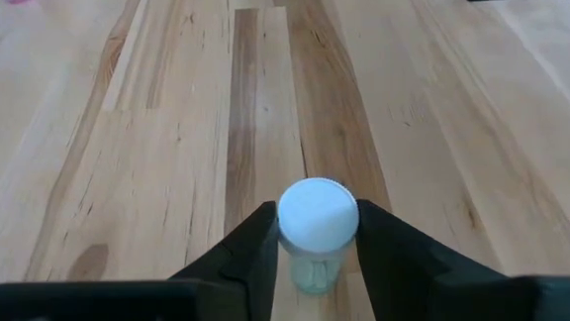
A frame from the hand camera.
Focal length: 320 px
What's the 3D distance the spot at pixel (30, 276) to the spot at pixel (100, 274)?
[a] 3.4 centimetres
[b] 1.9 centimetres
[a] 3.4 centimetres
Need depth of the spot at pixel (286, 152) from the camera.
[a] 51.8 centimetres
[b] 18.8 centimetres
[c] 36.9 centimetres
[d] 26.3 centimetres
[b] 18.8 centimetres
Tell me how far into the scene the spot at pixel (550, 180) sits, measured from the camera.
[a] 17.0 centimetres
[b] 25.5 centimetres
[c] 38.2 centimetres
[a] 17.0 centimetres
